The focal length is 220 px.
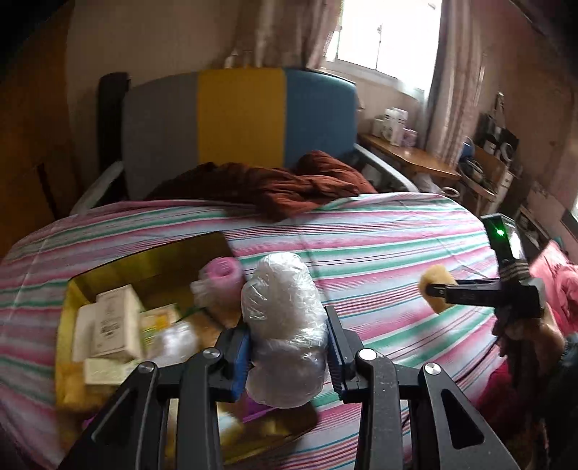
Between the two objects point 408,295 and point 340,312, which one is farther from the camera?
point 408,295

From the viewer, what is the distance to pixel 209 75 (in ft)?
2.228

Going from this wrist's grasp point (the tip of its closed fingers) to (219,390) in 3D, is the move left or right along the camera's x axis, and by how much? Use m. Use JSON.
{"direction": "left", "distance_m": 0.023}

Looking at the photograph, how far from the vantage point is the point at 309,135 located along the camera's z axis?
918 millimetres

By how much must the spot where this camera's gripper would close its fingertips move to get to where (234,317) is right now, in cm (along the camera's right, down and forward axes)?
(-6.4, 4.4, 12.8)

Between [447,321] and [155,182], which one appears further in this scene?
[155,182]

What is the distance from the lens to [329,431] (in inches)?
6.84

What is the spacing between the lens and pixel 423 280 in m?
0.280

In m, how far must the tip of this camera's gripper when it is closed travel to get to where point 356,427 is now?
0.176

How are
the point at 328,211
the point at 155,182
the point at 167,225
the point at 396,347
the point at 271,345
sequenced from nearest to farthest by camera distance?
the point at 271,345
the point at 396,347
the point at 167,225
the point at 328,211
the point at 155,182

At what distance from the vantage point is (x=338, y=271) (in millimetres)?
354

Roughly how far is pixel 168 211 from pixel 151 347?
0.337 meters

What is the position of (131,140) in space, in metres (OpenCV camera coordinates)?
(-0.695, -0.501, 0.713)

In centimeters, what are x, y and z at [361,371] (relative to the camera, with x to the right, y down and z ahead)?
(2.8, 4.4, 7.1)

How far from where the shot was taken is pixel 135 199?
33.92 inches

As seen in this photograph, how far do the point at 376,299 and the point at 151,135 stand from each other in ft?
3.360

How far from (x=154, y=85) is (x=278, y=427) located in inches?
45.89

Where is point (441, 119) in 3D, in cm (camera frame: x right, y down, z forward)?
(111.6, -96.5, 109.4)

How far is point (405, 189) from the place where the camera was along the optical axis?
735 millimetres

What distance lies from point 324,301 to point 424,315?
0.172 metres

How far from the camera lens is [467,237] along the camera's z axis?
1.662ft

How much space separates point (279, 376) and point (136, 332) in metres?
0.208

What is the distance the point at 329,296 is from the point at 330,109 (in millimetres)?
943

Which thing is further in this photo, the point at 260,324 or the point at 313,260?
the point at 313,260

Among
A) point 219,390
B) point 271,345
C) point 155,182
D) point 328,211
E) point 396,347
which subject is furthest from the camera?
point 155,182

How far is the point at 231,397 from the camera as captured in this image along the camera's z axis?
63 mm

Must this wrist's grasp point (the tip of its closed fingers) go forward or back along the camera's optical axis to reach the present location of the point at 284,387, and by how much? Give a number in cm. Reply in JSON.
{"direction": "back", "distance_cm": 4.4}
